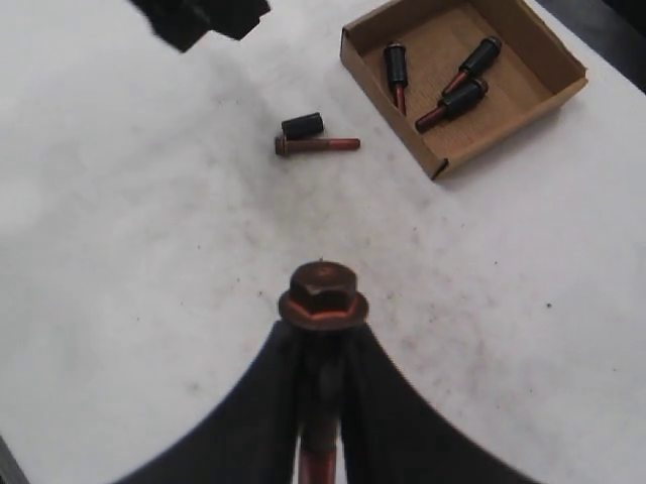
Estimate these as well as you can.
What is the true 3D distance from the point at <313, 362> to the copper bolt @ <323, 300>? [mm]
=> 14
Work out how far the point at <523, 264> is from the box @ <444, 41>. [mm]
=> 223
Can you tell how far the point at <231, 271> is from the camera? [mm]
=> 393
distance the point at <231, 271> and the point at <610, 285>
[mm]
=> 303
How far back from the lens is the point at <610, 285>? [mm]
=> 399
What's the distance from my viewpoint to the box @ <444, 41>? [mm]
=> 473
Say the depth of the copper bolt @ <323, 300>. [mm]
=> 103
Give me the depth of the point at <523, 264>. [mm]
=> 403
